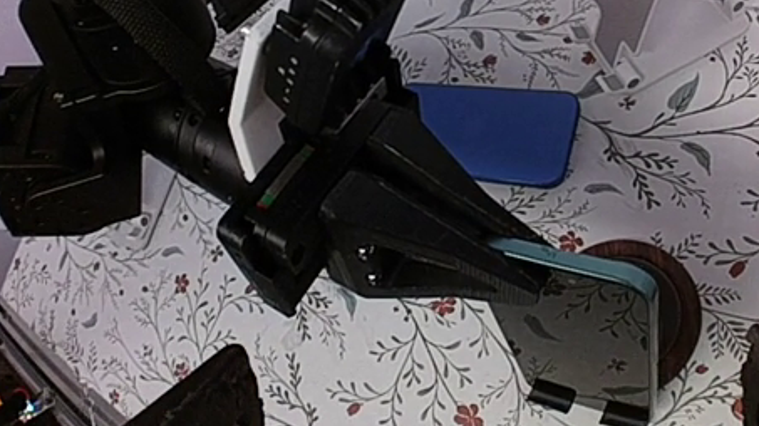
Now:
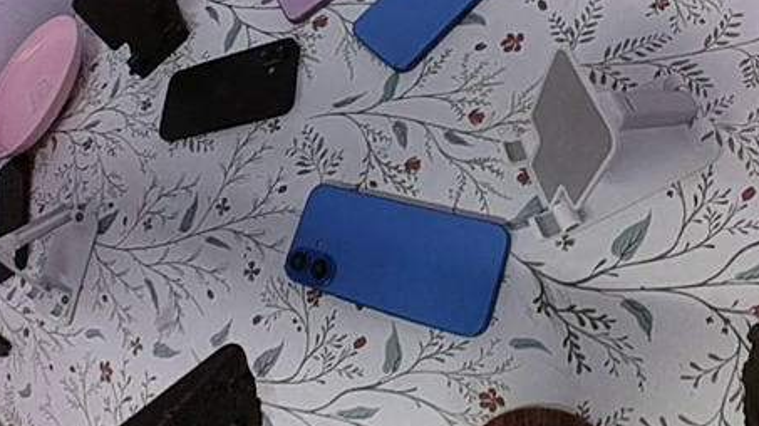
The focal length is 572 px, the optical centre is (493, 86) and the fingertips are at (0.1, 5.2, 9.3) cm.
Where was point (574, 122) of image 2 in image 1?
out of view
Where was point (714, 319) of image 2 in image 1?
out of view
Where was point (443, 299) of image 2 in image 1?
[520, 154]
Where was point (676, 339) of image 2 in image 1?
[732, 171]
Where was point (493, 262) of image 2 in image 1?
[565, 123]
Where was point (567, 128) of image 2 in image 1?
out of view
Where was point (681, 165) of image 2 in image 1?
[718, 35]
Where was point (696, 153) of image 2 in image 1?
[730, 25]
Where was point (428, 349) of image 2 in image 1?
[509, 205]
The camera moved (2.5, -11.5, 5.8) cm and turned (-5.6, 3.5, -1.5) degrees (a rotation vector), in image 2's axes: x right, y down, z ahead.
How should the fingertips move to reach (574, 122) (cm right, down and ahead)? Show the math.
Same point in image 1: out of view, so can't triangulate
Estimated depth: about 27.7 cm
Right of the camera = (x - centre x) * depth / focal length = (574 - 493) * 27.7 / 572 = 3.9 cm
Down from the camera = (y - centre y) * depth / focal length = (122 - 86) * 27.7 / 572 = 1.7 cm
Offset = (right, down, depth) - fingertips = (3.9, 1.7, 27.7) - (0.1, 5.2, 9.3) = (3.8, -3.5, 18.4) cm
Between the fingers? no
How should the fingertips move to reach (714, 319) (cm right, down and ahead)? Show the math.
Same point in image 1: out of view, so can't triangulate
Estimated depth: about 28.0 cm
Right of the camera: about 12.1 cm
Down from the camera: about 12.7 cm
Offset = (right, down, depth) - fingertips = (12.1, 12.7, 28.0) - (0.1, 5.2, 9.3) = (12.0, 7.5, 18.7) cm
Between the fingers? no
